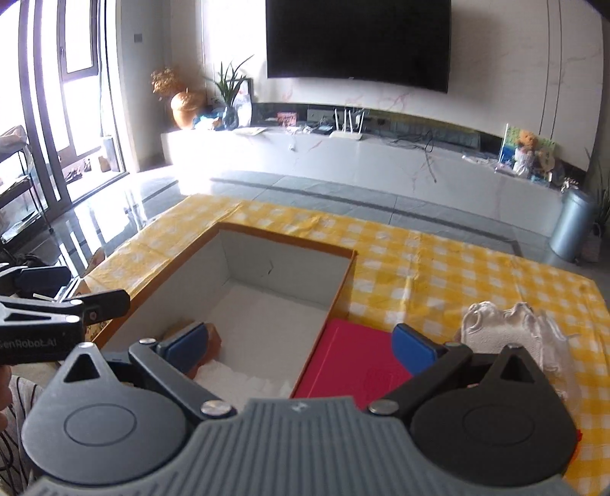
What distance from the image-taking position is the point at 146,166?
87.07 inches

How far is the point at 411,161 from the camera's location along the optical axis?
4.861ft

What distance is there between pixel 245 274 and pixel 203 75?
86.19 inches

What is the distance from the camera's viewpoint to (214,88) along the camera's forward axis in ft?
6.256

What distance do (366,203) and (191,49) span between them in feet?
6.264

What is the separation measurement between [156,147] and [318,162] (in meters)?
1.577

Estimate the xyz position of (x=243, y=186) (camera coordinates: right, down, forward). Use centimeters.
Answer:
(-36.7, -44.6, 175.0)

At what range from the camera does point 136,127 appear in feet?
6.455

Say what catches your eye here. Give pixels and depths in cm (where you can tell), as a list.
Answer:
- red lid [353,361]: 20.6 cm
- milk carton [72,290]
- box [290,239]: 36.3 cm
- sponge [214,338]
- white cloth mitt [515,328]: 27.9 cm

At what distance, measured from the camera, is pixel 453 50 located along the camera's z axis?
3.840 ft

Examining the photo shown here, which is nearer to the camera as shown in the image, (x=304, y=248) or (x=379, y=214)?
(x=304, y=248)

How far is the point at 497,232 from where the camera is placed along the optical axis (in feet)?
4.334

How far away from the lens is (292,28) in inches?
53.87

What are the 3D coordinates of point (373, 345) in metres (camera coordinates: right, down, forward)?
(0.058, 0.072, 0.218)

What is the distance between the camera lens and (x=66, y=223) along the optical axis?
1527 millimetres

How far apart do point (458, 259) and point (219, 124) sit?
6.325ft

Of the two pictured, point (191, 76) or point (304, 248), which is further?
point (191, 76)

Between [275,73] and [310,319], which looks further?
[275,73]
